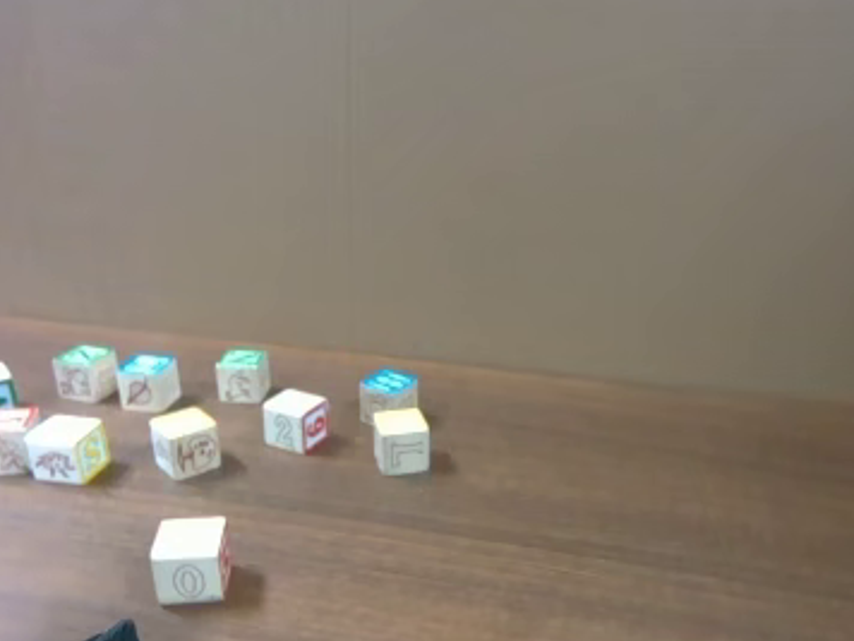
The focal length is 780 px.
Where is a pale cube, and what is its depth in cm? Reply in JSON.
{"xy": [188, 555], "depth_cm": 35.9}
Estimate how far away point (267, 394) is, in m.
0.579
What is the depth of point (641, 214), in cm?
58.2
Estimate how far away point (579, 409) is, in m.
0.582
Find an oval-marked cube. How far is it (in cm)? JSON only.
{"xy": [65, 450], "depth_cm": 44.6}
